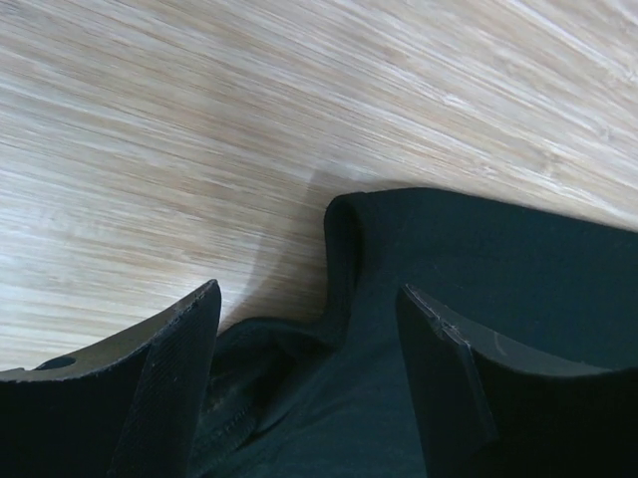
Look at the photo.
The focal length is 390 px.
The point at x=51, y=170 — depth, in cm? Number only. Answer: 13.7
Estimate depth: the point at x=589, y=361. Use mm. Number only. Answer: 263
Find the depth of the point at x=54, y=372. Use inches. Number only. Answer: 2.5
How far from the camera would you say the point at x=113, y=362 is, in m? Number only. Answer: 0.072
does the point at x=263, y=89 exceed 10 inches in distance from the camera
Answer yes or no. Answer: No
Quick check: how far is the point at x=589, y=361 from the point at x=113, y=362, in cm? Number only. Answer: 29.9
